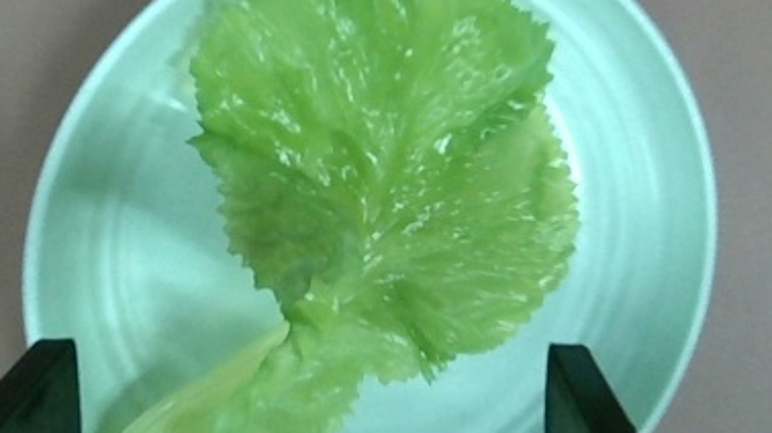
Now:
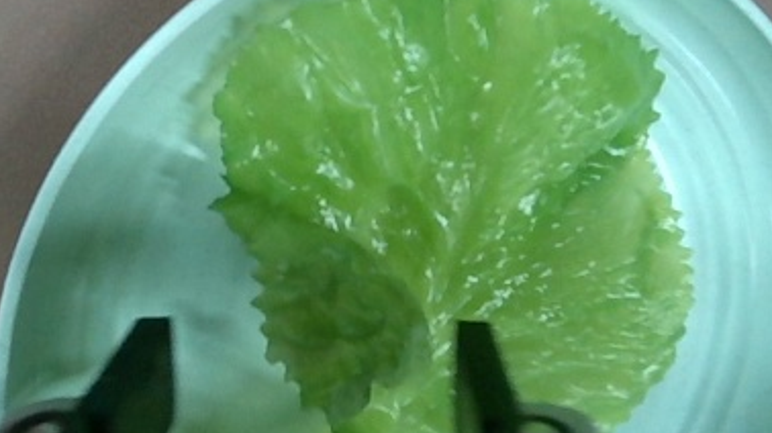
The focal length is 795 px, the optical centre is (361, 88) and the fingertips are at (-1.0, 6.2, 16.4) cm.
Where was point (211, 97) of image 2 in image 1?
[188, 61]
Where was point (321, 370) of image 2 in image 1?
[270, 260]
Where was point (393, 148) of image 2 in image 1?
[329, 99]
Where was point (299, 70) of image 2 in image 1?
[254, 39]
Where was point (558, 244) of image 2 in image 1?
[469, 179]
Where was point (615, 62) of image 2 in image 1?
[507, 31]
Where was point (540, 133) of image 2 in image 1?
[445, 87]
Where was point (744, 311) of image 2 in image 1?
[629, 236]
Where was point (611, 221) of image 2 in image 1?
[512, 160]
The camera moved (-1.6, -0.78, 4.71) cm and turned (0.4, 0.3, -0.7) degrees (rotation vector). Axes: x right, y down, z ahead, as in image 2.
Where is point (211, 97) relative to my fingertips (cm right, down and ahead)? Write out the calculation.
Match in image 1: (188, 61)
Lens distortion: small
Corrected for the turn = (188, 61) rotated by (-0.4, -0.3, 0.7) degrees = (184, 64)
Parallax in y = 64 - 97 = -33 px
Pixels from centre = 64 - 88 = -24 px
Depth = (focal length * move down - pixels from centre * move ahead) / parallax = (795 * (-0.78) - (-24) * 4.71) / (-33) = (-620.1 - (-113.04)) / (-33) = -507.06 / (-33) = 15.4 cm
Right of the camera = (x - centre x) * depth / focal length = (211 - 361) * 15.4 / 795 = -2.9 cm
Down from the camera = (y - centre y) * depth / focal length = (97 - 88) * 15.4 / 795 = 0.2 cm
From the fingertips = (right, down, depth) - fingertips = (-2.9, 0.2, 15.4) - (-1.0, 6.2, 16.4) = (-1.9, -6.0, -1.0) cm
Between the fingers? no
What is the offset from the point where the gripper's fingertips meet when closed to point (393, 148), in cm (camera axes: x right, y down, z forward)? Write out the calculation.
Match in image 1: (329, 99)
Lens distortion: small
Corrected for the turn = (329, 99) rotated by (-0.4, -0.3, 0.7) degrees = (325, 104)
Parallax in x = 325 - 393 = -68 px
Pixels from centre = 325 - 361 = -36 px
Depth = (focal length * move right - pixels from centre * move ahead) / parallax = (795 * (-1.6) - (-36) * 4.71) / (-68) = (-1272 - (-169.56)) / (-68) = -1102.44 / (-68) = 16.2 cm
Right of the camera = (x - centre x) * depth / focal length = (393 - 361) * 16.2 / 795 = 0.7 cm
Down from the camera = (y - centre y) * depth / focal length = (148 - 88) * 16.2 / 795 = 1.2 cm
From the fingertips = (right, down, depth) - fingertips = (0.7, 1.2, 16.2) - (-1.0, 6.2, 16.4) = (1.7, -5.0, -0.2) cm
Between the fingers? no
